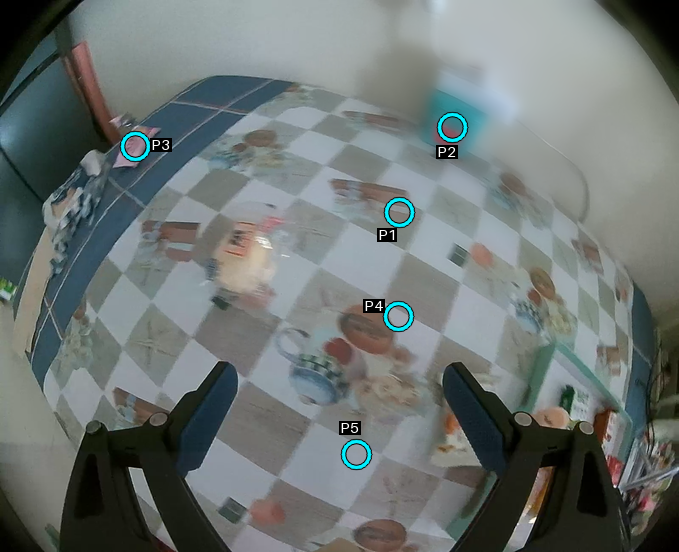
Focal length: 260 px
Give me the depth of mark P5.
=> 0.19 m
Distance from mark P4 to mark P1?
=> 0.12 m
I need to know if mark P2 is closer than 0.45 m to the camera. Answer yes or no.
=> yes
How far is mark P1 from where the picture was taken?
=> 0.28 m
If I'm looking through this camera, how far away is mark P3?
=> 0.27 m
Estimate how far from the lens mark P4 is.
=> 0.23 m
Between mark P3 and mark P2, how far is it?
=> 0.48 m
